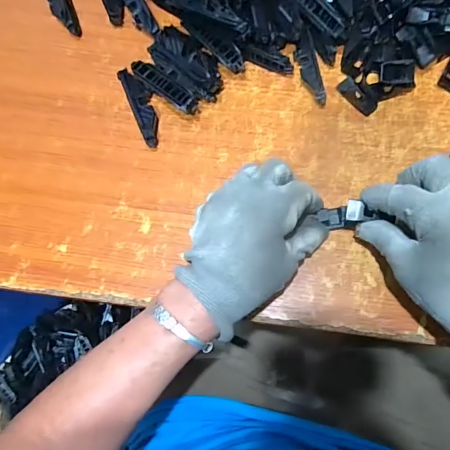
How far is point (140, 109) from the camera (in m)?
0.347
